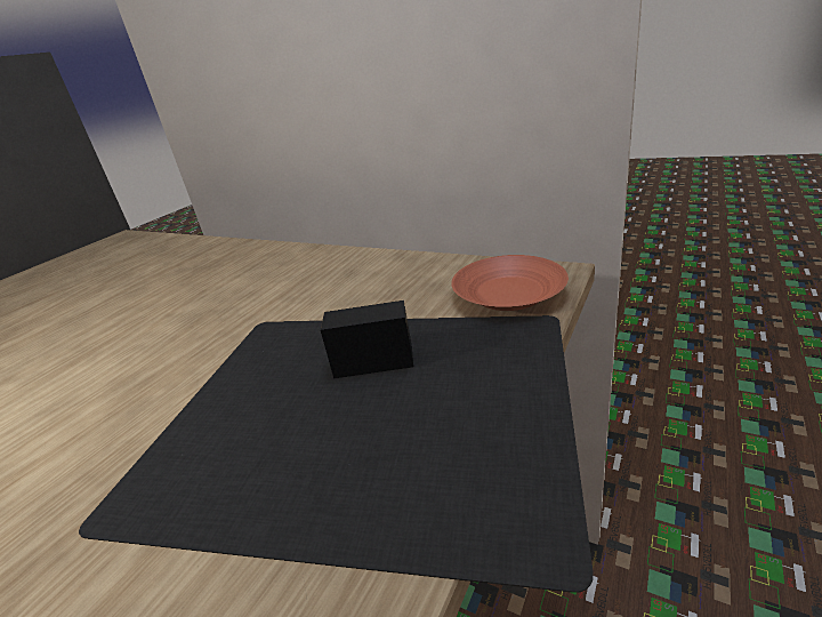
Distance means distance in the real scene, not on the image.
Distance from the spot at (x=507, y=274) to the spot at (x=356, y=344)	25.9 centimeters
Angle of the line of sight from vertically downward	61 degrees
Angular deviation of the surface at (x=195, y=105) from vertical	0 degrees
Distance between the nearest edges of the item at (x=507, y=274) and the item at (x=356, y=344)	8.8 centimeters
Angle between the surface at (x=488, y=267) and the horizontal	34 degrees
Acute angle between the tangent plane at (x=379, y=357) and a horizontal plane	90 degrees
